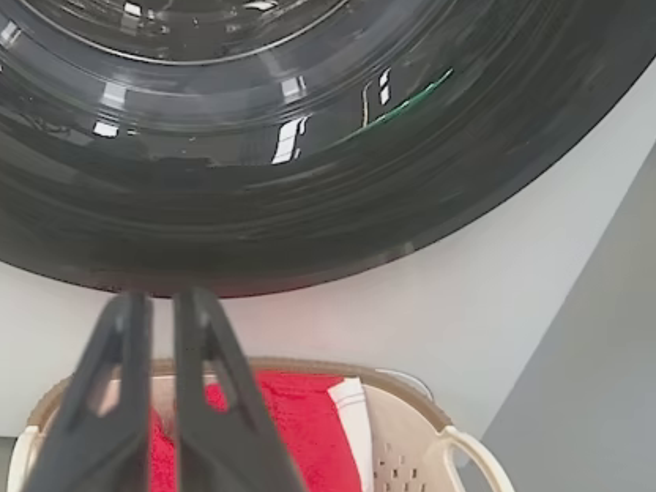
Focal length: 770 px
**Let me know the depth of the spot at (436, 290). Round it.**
The spot at (436, 290) sits about 54 cm away.

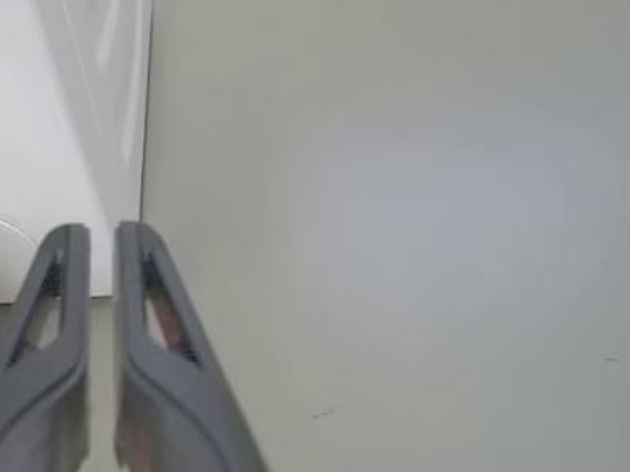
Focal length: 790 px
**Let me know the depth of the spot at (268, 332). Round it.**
The spot at (268, 332) sits about 62 cm away.

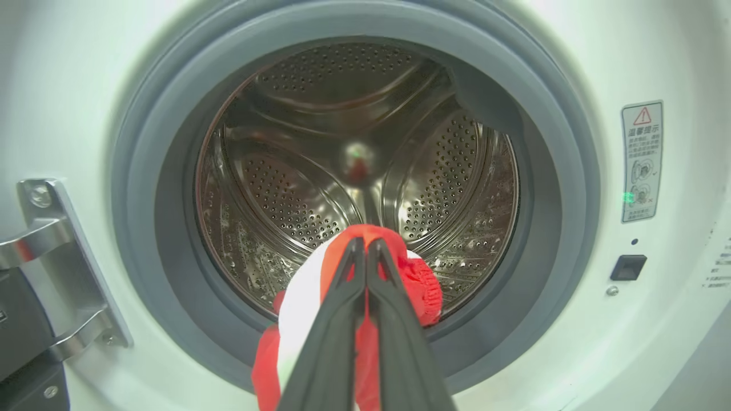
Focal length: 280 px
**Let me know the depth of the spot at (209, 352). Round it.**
The spot at (209, 352) sits about 27 cm away.

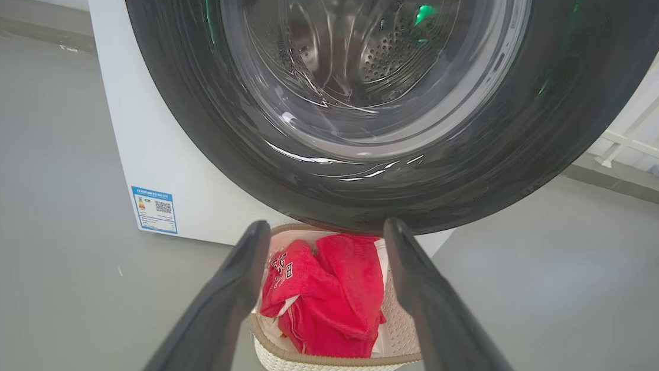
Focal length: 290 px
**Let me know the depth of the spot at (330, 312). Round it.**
The spot at (330, 312) sits about 45 cm away.

